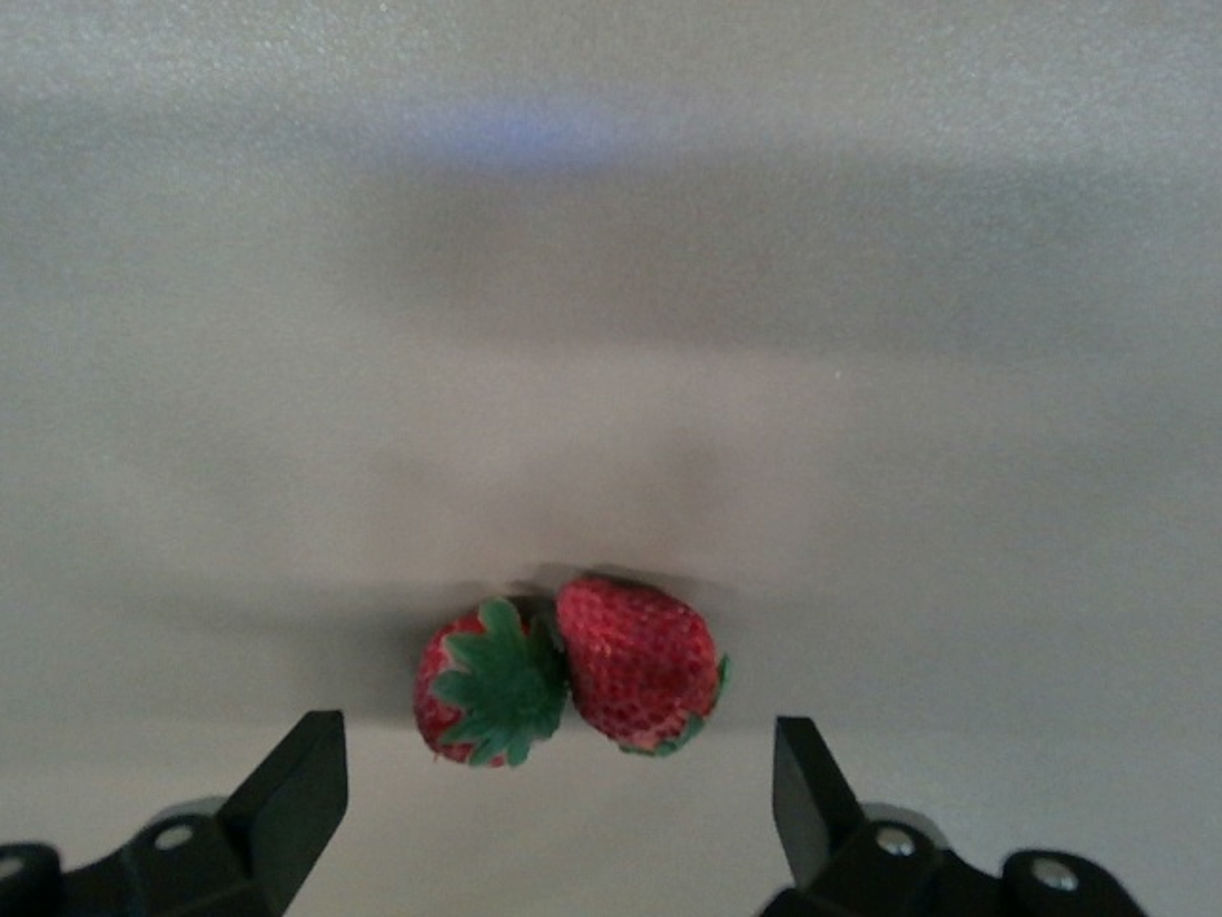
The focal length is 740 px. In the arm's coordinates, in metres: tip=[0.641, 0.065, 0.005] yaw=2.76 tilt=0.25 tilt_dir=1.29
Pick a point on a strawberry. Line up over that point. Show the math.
Strawberry: at (489, 677)
Spot straight below the gripper: (568, 700)
Gap right in the image ≈ -0.015 m
Gap up in the image ≈ 0.021 m
Image right, in the arm's axes = (cos(yaw), sin(yaw)) = (cos(2.76), sin(2.76)) = (-0.928, 0.372)
Image up, in the arm's axes = (-sin(yaw), cos(yaw)) = (-0.372, -0.928)
Move = gap right · image right + gap up · image up = -0.015 · (-0.928, 0.372) + 0.021 · (-0.372, -0.928) = (0.006, -0.025) m
New position = tip + move = (0.641, 0.065) + (0.006, -0.025) = (0.647, 0.040) m
Length of the move = √(0.006² + (-0.025)²) = 0.026 m
Lined up before the move (within 0.02 m)? 0.026 ≥ 0.02, so no
